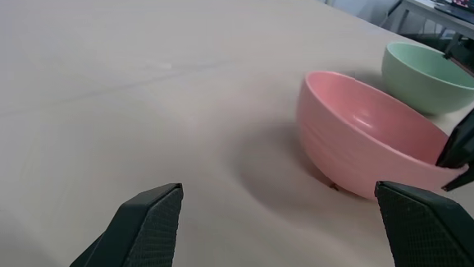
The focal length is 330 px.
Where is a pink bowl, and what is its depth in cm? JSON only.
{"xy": [363, 138], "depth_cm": 19.2}
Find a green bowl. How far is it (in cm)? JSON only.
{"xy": [427, 81], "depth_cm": 36.7}
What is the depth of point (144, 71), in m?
0.346
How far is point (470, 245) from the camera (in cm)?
6.4
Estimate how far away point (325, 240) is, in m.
0.215
